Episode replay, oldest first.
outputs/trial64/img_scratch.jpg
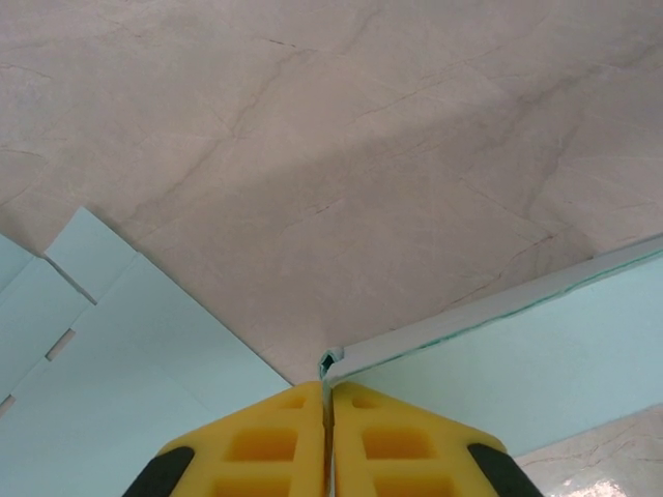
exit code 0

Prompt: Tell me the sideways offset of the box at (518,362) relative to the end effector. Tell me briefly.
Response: Estimate: 4.8 cm to the right.

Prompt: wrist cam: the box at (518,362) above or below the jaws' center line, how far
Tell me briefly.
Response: Shift 0.2 cm up to line up.

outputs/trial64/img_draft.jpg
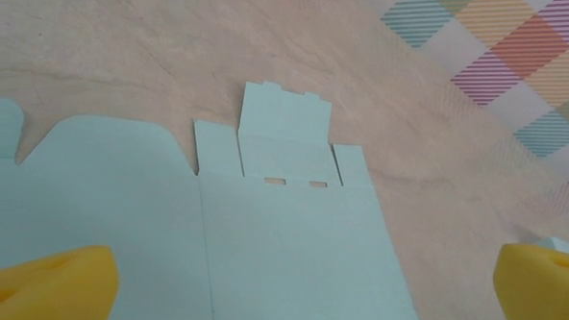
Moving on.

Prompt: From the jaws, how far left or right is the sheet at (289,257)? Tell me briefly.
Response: Best guess: 0.9 cm to the left.

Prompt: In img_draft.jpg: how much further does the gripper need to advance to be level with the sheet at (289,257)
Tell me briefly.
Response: Looks like 13.5 cm.

